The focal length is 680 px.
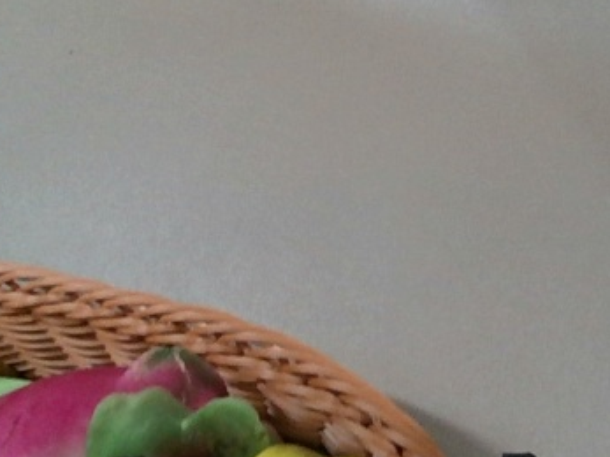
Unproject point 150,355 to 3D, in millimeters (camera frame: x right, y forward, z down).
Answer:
(-44, 202, 37)

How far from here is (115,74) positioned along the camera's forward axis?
0.373 m

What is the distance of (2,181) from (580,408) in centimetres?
30.4

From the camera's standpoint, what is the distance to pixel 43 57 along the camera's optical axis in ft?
1.300

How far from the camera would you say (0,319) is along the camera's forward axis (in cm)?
27.4

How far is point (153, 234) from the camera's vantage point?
32.8 centimetres

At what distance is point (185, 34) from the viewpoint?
36.7 cm

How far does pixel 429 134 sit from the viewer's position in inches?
11.73

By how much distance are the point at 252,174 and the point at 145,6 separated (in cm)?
13.1

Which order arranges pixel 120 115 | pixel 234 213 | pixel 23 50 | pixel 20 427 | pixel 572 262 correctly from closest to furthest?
pixel 20 427 < pixel 572 262 < pixel 234 213 < pixel 120 115 < pixel 23 50

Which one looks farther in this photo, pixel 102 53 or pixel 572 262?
pixel 102 53

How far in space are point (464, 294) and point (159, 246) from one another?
0.144 m

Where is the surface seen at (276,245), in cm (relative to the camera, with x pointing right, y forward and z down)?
(-1.2, 30.4, 0.7)

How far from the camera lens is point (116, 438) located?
177 millimetres

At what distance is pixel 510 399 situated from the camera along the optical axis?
0.248 meters

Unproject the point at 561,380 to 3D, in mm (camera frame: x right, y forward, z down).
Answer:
(96, 244, 57)

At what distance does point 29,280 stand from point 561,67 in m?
0.234

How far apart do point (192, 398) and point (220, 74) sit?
0.667ft

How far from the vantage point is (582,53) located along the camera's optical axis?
0.940 ft

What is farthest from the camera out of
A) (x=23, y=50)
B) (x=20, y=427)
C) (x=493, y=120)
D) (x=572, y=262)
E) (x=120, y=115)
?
(x=23, y=50)

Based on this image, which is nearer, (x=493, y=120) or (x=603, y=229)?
(x=603, y=229)

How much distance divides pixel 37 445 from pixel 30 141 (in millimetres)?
229

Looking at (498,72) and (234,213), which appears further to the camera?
(234,213)
